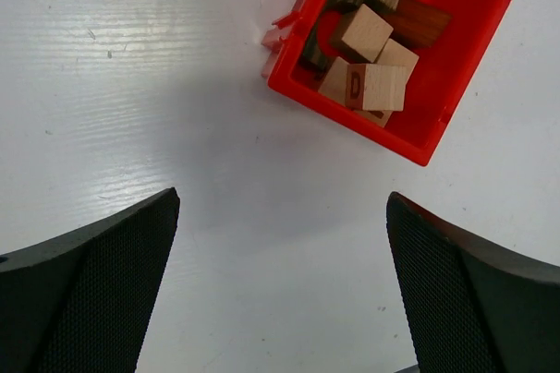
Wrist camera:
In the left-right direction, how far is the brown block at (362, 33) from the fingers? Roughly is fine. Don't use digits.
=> fifty-two millimetres right
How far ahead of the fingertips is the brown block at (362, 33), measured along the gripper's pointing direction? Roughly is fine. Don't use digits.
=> one hundred forty-four millimetres
